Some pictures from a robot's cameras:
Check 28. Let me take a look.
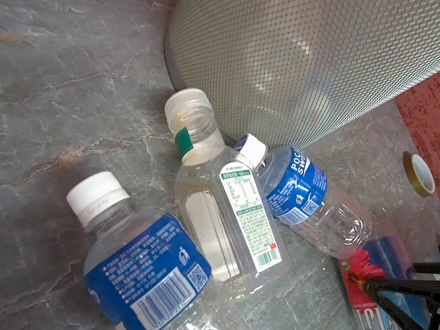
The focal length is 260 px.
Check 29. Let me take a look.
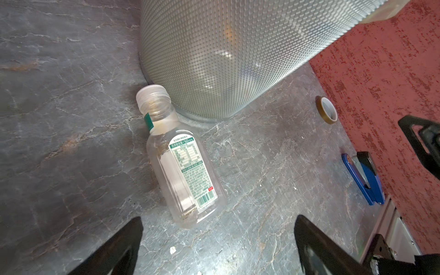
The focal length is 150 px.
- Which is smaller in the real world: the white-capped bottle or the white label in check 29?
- the white label
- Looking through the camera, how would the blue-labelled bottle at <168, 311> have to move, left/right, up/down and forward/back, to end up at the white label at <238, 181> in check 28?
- 3.9 centimeters right, 6.7 centimeters up and 6.0 centimeters forward
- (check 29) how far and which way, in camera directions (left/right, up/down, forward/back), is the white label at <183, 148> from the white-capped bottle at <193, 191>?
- 1.2 centimeters left, 4.1 centimeters up and 1.2 centimeters forward
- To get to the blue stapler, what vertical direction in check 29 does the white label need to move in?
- down
